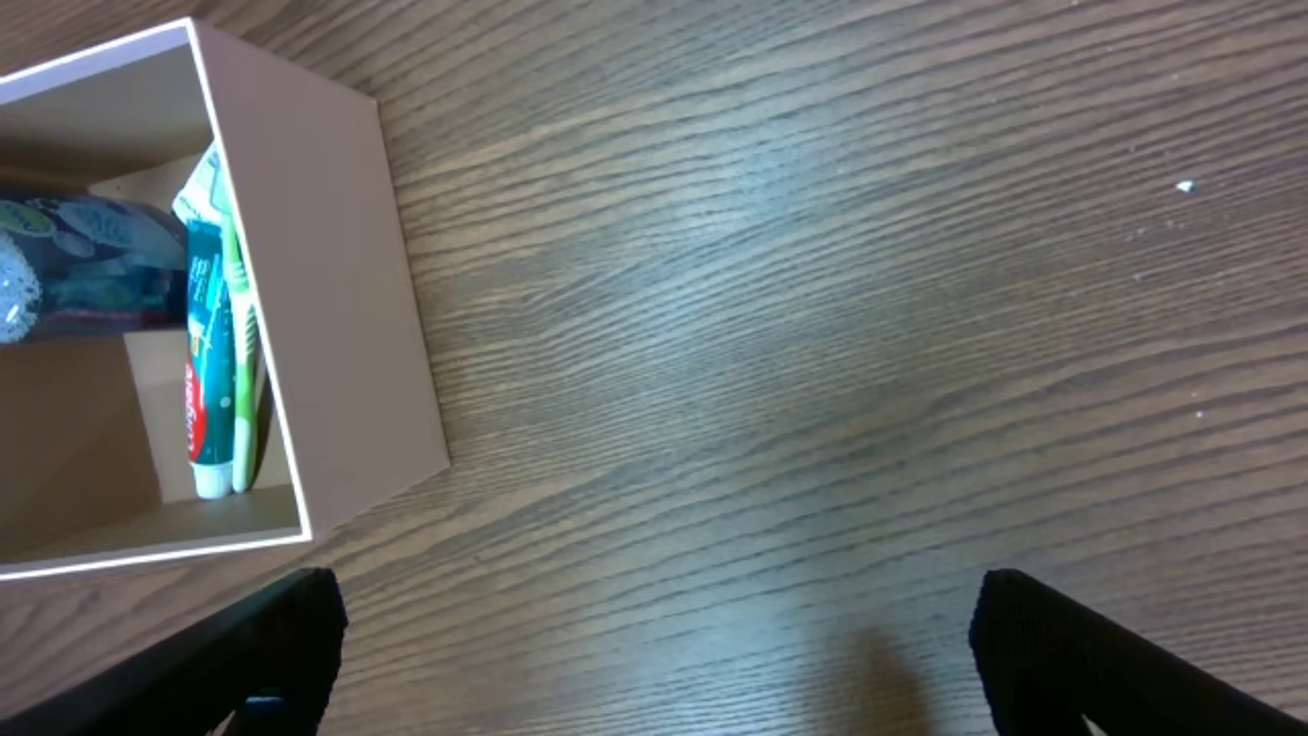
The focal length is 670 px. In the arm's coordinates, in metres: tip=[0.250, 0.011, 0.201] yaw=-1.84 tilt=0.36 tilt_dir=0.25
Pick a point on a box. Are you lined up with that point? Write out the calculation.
Box: pixel (115, 113)
Going straight down, the gripper lands at: (735, 388)
Offset right in the picture ≈ -0.261 m
Offset up in the picture ≈ 0.118 m
Picture right, in the arm's axes = (cos(yaw), sin(yaw)) = (cos(-1.84), sin(-1.84)) = (-0.266, -0.964)
Picture up, in the arm's axes = (-sin(yaw), cos(yaw)) = (0.964, -0.266)
Move = offset right × picture right + offset up × picture up = -0.261 × (-0.266, -0.964) + 0.118 × (0.964, -0.266) = (0.183, 0.220) m
Goal = tip + move = (0.250, 0.011) + (0.183, 0.220) = (0.433, 0.231) m
Distance to move = √(0.183² + 0.220²) = 0.286 m
Lined up (within 0.02 m)? 0.286 ≥ 0.02, so no
